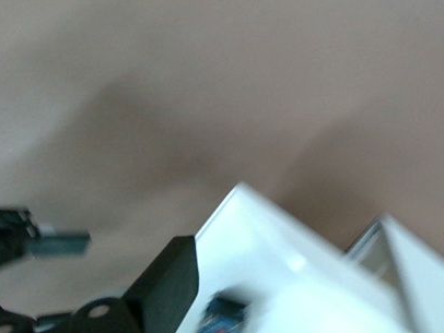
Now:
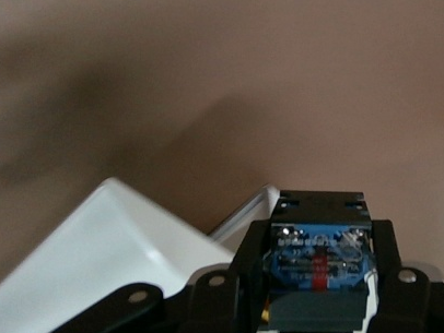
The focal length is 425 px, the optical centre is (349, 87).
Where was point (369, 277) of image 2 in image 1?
moved
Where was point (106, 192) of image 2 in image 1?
[237, 198]
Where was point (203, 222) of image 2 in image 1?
hidden
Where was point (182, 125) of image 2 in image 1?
[293, 156]
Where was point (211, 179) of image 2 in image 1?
[324, 212]
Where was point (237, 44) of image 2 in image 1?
[339, 70]
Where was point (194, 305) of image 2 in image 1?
on the gripper
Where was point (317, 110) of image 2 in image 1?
[423, 130]
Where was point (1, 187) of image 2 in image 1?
[138, 229]
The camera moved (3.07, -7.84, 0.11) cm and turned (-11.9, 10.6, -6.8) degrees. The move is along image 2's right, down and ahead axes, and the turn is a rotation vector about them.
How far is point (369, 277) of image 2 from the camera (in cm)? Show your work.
Match in image 1: it moved, so can't triangulate
Depth by eye: about 14.3 cm
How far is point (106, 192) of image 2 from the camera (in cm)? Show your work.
Match in image 1: (237, 198)
Lens distortion: small
Corrected for the turn = (237, 198) rotated by (11.9, -10.6, 6.8) degrees = (144, 93)
Parallax in y = 93 - 192 = -99 px
Pixels from centre = 93 - 87 = 6 px
Depth = (focal length * move down - pixels from centre * move ahead) / parallax = (425 * (-7.84) - 6 * 0.11) / (-99) = (-3332 - 0.66) / (-99) = -3332.66 / (-99) = 33.7 cm
